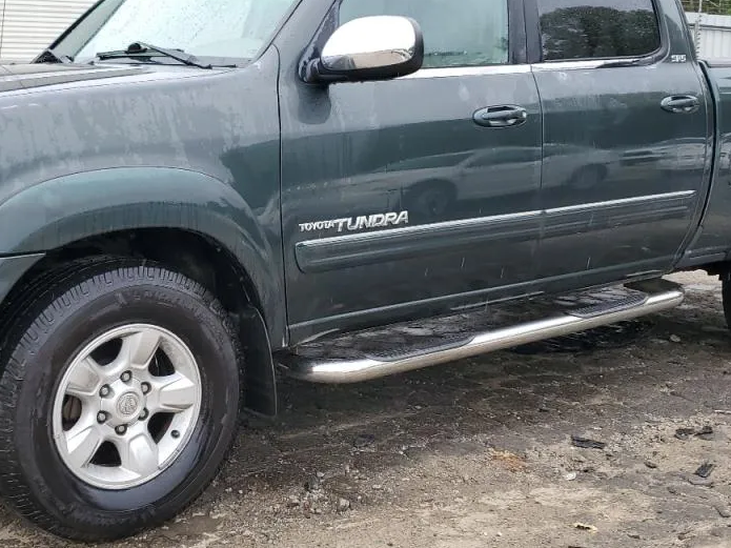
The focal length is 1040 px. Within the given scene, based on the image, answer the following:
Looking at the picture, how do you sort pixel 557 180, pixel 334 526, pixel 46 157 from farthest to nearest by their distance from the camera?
pixel 557 180 > pixel 334 526 > pixel 46 157

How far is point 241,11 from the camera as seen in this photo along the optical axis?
11.4ft

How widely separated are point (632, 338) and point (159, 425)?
3221 mm

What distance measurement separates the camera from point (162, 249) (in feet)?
10.3

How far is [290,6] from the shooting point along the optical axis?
331 cm

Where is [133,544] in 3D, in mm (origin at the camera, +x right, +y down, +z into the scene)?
(-676, 785, 2978)

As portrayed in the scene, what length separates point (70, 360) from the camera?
2.76 m

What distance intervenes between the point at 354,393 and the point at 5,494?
1.97 m

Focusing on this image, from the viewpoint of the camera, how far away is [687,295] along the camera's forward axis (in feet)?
21.8

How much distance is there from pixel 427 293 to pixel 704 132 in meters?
1.59

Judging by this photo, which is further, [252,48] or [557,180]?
[557,180]

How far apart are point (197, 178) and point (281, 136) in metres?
0.33

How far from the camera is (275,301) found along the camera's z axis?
3193 mm

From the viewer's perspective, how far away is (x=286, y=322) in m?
3.26

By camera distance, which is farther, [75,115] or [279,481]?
[279,481]

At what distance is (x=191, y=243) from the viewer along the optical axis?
312cm

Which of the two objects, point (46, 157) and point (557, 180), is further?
point (557, 180)

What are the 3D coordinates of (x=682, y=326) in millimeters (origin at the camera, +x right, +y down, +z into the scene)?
(1728, 287, 5856)

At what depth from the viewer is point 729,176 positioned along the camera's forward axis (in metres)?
4.59

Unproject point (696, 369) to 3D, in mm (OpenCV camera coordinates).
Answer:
(1542, 446, 5001)

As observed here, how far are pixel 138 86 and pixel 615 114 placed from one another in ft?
6.50

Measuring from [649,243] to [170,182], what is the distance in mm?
2278

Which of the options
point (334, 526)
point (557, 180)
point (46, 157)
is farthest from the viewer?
point (557, 180)
